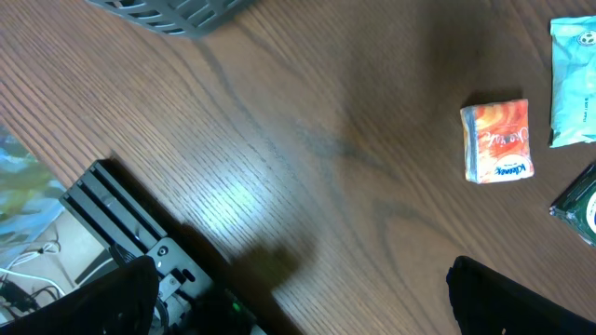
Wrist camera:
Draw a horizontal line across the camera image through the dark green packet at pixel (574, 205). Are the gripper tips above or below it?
below
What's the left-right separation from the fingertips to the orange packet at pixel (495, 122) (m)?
0.176 meters to the right
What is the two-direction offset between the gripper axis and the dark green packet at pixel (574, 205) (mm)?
263 millimeters to the right / 86 millimeters down
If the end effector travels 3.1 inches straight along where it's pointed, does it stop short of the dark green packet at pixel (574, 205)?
yep
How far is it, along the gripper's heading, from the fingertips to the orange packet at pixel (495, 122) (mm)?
around 190 millimeters
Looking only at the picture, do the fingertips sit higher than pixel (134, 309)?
yep
